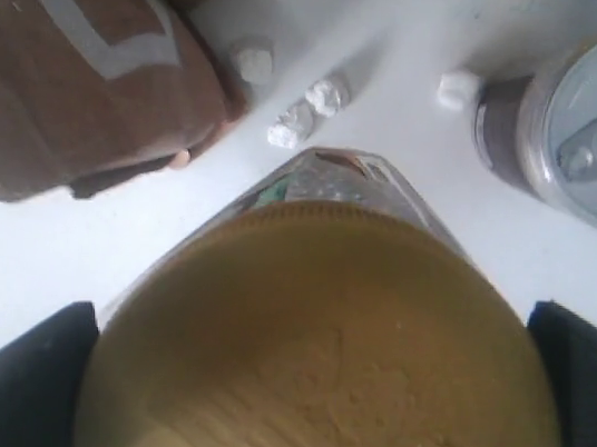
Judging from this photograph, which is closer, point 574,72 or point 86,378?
point 86,378

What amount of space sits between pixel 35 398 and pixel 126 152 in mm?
125

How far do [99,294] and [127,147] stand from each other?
0.181 m

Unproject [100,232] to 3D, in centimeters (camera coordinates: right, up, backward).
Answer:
(-12.4, -0.6, -34.8)

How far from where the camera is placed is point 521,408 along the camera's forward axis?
0.290ft

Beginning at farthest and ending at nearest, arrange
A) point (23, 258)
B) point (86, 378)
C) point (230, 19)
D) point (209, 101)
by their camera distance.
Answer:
point (23, 258), point (230, 19), point (209, 101), point (86, 378)

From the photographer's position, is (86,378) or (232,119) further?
(232,119)

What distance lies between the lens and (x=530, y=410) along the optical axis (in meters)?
0.090

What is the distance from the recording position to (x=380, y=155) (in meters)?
0.320

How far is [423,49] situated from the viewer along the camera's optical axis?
306 mm

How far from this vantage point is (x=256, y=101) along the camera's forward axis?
323mm

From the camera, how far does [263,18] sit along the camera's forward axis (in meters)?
0.313

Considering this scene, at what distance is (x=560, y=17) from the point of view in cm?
29.4

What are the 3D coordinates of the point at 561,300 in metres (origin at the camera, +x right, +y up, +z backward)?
(0.153, -0.045, -0.322)

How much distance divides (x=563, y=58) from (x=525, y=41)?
110 mm

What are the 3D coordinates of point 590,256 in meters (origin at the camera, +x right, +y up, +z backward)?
(0.168, -0.019, -0.315)

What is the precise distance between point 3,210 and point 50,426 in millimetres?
296

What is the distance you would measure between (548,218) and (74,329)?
0.281 meters

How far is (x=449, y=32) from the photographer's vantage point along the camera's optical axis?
0.303 metres

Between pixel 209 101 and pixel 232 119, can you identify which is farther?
pixel 232 119

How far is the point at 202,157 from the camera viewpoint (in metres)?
0.333

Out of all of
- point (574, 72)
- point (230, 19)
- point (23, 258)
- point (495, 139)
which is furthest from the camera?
point (23, 258)
